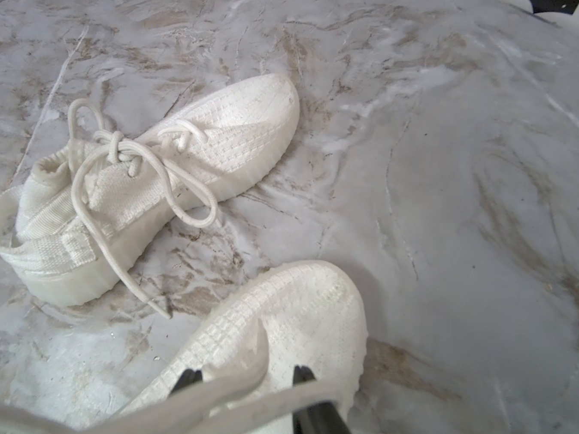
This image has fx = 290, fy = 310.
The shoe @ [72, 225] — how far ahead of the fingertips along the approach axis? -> 0.085 m forward.
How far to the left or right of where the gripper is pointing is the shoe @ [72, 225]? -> 0.104 m left, roughly.
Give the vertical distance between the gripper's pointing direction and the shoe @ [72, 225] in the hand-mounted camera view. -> Should be 0.009 m up.
